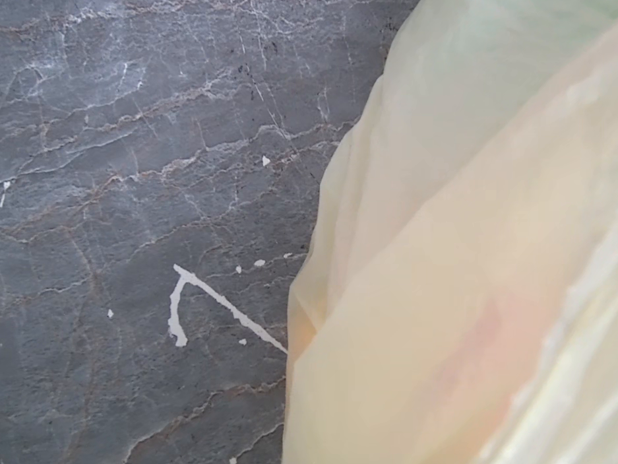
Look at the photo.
### What's the camera depth reading for pixel (156,365)? Tell me briefly.
The z-distance from the camera to pixel (156,365) is 14.8 cm.

### Say the depth of pixel (130,69). Tell me briefly.
Looking through the camera, pixel (130,69) is about 17.5 cm away.

### What is the depth value of pixel (212,4)? Tell me briefly.
From the viewpoint of this photo, pixel (212,4) is 18.2 cm away.

### For this image, is the camera closer to pixel (62,261) or not, when compared with pixel (396,5)? (yes/no)
Yes.

### Tell me the distance from the viewpoint to pixel (225,132). Tell me briefly.
The estimated depth of pixel (225,132) from the camera is 16.9 cm.

### distance camera pixel (165,10)
Tell me briefly.
Pixel (165,10) sits 18.1 cm from the camera.

### dist pixel (396,5) to pixel (130,69)? Tell me briefly.
Pixel (130,69) lies at a distance from pixel (396,5) of about 10.6 cm.

